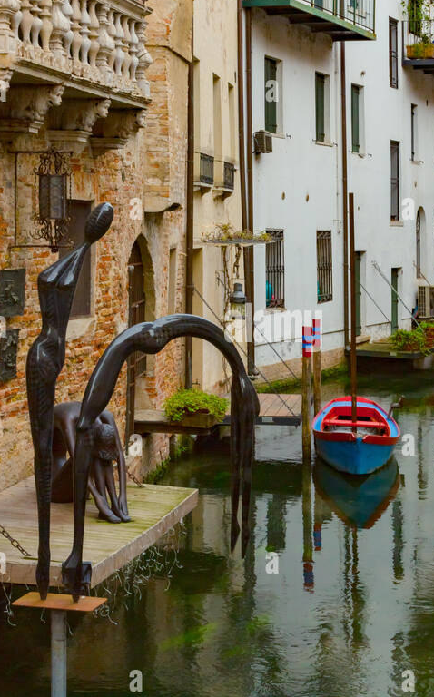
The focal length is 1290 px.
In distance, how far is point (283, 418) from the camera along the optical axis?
20.6 meters

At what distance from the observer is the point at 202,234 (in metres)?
22.3

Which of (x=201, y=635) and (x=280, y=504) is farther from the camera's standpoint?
(x=280, y=504)

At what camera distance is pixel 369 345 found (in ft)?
110

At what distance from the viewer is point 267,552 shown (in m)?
16.2

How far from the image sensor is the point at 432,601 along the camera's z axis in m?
14.2

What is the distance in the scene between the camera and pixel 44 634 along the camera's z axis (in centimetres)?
1255

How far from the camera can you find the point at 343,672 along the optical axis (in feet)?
39.0

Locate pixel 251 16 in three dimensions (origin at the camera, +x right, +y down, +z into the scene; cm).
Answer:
(69, -669, 2616)

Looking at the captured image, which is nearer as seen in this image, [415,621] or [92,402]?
[92,402]

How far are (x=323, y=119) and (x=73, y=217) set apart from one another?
16.5 metres

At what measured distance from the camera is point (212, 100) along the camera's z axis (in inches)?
903

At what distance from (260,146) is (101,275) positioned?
35.0ft

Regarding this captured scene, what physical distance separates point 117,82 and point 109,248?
2.99 meters

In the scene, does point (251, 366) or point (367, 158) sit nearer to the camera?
point (251, 366)

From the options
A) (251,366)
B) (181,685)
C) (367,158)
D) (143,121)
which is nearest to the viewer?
(181,685)

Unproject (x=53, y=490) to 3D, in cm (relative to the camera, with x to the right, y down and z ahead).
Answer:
(-153, 133, 1217)

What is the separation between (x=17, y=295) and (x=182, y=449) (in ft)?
28.0

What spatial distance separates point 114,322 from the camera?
1641 centimetres

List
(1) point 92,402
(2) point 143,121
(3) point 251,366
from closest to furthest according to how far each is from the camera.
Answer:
(1) point 92,402 → (2) point 143,121 → (3) point 251,366

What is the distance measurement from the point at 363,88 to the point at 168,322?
2569 cm

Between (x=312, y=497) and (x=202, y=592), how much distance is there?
5153 millimetres

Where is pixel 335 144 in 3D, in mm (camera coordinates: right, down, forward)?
(2847, -4896, 31039)
